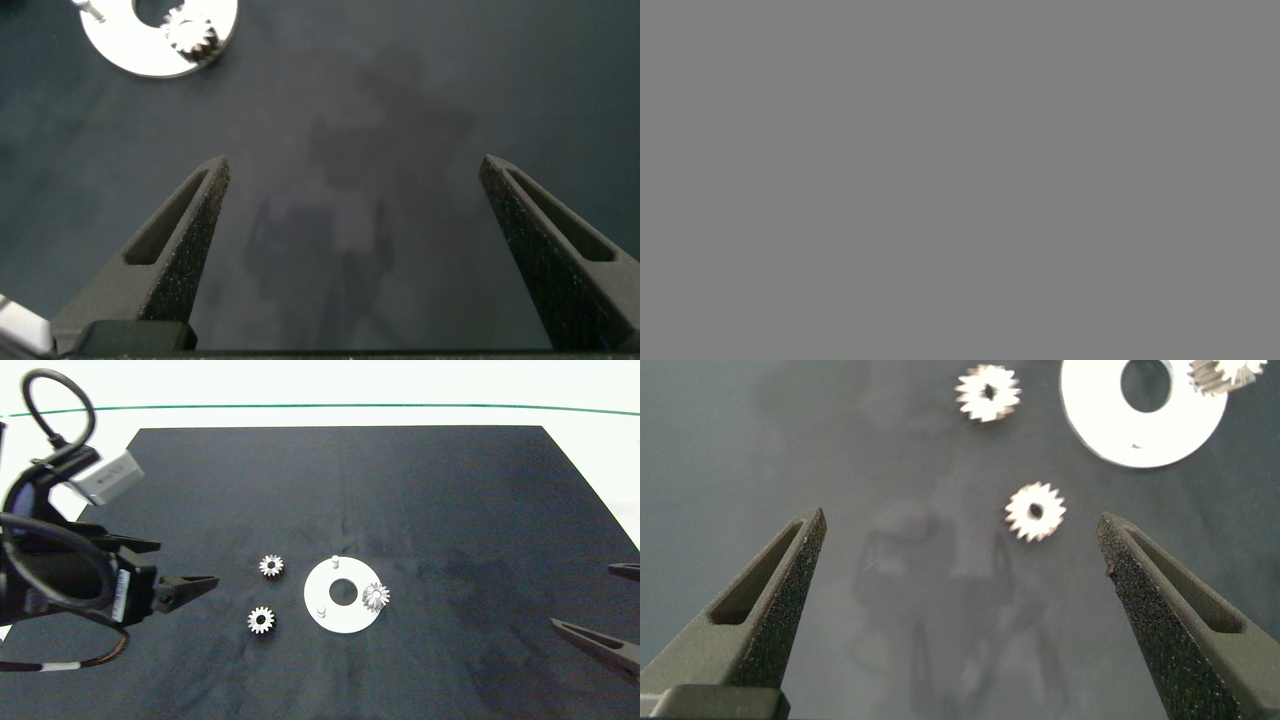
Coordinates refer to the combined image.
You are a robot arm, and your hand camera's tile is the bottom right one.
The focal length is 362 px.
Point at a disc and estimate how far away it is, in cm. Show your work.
Position in the image: (1109, 427)
Edges: (1062, 399), (1227, 399)
Span in pixels = 1227 - 1062 = 165 px
Physical span: about 13.6 cm
Depth = focal length * physical span / span in pixels = 362 * 13.6 / 165 = 29.8 cm
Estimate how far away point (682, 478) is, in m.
0.279
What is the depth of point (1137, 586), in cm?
9.9
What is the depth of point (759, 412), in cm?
28.0
